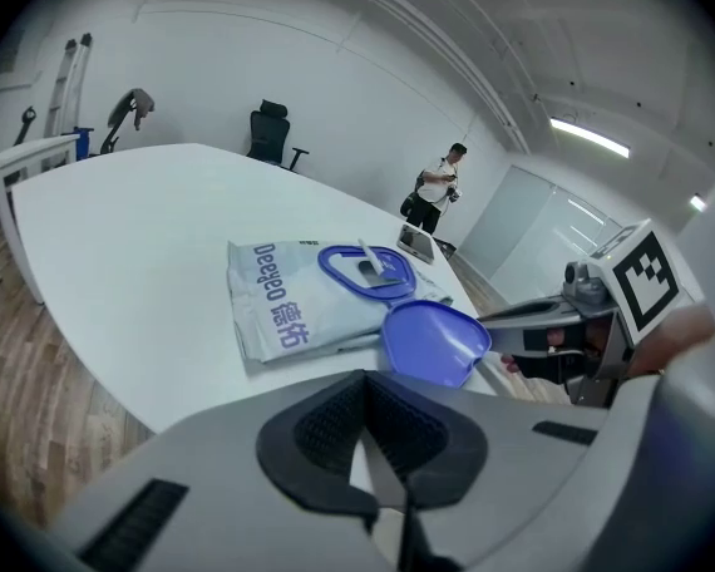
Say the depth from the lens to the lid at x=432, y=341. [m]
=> About 0.139m from the camera.
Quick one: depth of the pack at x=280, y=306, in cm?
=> The camera is 11.2cm from the pack at x=280, y=306.
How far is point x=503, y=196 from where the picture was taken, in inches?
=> I'd estimate 127.5in.
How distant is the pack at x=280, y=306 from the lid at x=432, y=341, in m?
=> roughly 0.113m
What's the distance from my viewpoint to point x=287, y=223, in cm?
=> Estimated at 24.0cm.
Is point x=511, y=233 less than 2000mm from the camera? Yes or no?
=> No.
